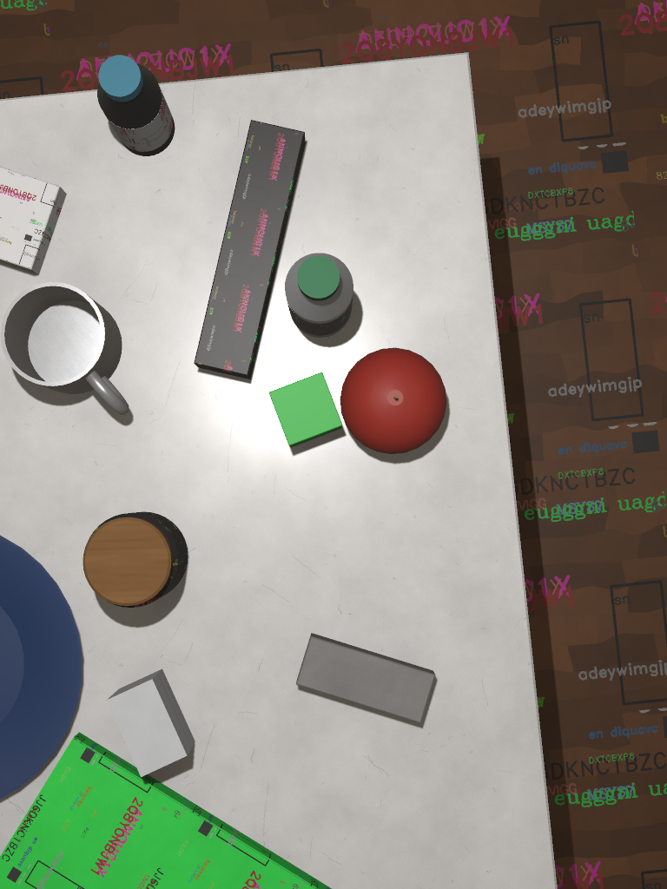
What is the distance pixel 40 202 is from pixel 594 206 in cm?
92.5

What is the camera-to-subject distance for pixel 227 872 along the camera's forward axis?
104.8 cm

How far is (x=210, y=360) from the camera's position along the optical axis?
1.050 meters

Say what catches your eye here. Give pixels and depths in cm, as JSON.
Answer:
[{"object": "jar", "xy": [135, 558], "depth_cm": 98.5}, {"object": "cube", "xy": [306, 410], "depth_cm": 104.0}]

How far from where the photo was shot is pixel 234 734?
1076mm

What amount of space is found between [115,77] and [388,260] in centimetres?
26.5

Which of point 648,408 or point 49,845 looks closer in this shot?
point 49,845

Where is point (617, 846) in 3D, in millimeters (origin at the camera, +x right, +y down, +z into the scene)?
(368, 521, 1745)

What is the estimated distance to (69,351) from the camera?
3.553ft

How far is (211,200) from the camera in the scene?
1091 mm

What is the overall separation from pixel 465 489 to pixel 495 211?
78.1 centimetres

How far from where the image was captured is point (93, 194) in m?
1.092

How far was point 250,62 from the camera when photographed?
1783 millimetres

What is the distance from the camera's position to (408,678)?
1050mm

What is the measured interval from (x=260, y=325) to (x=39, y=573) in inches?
10.37

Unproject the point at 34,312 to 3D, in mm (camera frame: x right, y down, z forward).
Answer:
(-237, -104, 1065)

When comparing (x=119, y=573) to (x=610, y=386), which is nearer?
(x=119, y=573)
